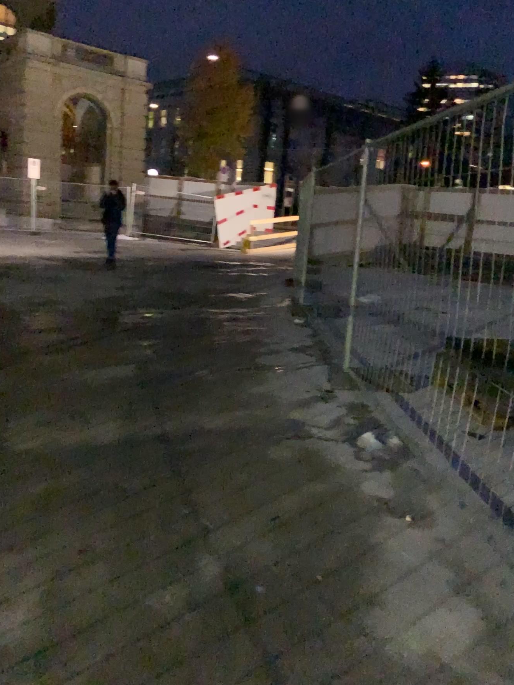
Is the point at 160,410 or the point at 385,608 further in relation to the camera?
the point at 160,410

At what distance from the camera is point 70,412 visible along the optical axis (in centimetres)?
413

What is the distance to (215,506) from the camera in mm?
2956

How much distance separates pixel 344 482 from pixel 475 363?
0.99 m

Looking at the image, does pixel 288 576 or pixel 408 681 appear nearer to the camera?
pixel 408 681

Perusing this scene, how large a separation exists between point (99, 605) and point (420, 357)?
2091mm

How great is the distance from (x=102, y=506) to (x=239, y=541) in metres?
0.69

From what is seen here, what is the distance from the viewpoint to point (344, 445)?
3.81 metres

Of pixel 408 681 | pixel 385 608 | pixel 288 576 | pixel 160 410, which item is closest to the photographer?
pixel 408 681

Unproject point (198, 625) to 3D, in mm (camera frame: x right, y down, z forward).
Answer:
(-199, 966, 2113)

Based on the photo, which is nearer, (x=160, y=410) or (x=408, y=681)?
(x=408, y=681)

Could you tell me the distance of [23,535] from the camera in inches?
102

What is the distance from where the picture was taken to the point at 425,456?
11.9 feet

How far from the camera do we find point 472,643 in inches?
83.2

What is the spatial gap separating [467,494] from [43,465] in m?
2.20

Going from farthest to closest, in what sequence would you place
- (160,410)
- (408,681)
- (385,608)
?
(160,410) > (385,608) > (408,681)

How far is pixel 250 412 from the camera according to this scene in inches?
171

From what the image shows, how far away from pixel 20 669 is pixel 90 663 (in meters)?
0.20

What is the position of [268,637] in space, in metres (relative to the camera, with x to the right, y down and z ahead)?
(0.04, 0.99, 2.09)

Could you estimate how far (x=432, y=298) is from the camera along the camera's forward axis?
324 cm

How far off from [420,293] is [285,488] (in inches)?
50.8

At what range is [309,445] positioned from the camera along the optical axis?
3.80m

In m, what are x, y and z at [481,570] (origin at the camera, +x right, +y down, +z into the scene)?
(0.91, 0.93, 2.53)
